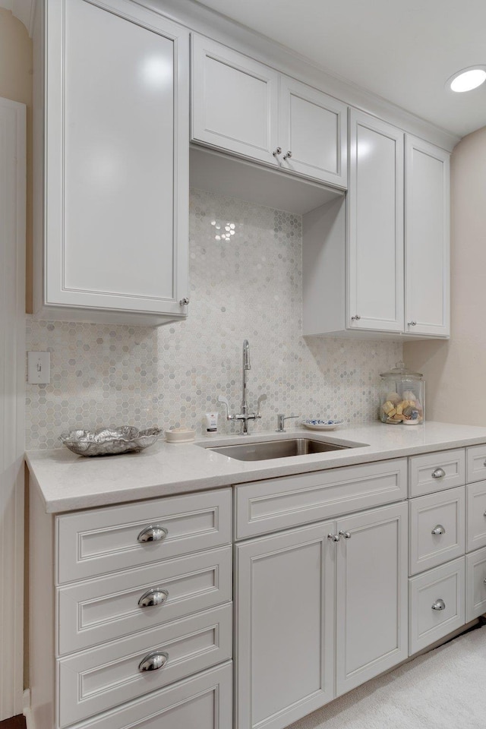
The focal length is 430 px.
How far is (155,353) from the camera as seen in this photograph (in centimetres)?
188

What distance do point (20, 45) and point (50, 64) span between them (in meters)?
0.49

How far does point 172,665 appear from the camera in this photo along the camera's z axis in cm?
119

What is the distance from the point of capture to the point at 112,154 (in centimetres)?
143

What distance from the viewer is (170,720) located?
3.91ft

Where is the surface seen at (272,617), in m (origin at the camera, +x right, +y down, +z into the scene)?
(0.09, 0.82, 1.40)

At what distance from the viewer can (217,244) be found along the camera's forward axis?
2070 mm

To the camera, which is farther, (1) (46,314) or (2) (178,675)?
(1) (46,314)

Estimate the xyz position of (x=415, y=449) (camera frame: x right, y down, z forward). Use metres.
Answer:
(0.72, 0.36, 1.82)

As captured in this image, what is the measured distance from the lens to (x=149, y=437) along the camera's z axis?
1.53 metres

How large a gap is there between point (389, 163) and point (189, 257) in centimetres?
120

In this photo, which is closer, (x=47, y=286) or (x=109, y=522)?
(x=109, y=522)

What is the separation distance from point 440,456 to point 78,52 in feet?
6.77

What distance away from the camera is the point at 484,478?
215 centimetres

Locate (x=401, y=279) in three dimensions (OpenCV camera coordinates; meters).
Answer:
(0.86, -0.46, 2.34)

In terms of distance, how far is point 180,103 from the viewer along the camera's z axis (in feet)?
5.14

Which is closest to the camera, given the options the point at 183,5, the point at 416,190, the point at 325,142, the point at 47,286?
the point at 47,286

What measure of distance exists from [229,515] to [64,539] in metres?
0.47

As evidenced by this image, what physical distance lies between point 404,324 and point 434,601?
1.34 m

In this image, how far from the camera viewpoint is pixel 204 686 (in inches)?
49.1

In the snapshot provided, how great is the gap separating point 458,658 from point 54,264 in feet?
7.67

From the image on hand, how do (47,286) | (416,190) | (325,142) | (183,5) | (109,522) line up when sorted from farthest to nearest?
(416,190) > (325,142) > (183,5) > (47,286) > (109,522)

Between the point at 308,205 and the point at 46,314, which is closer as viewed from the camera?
the point at 46,314
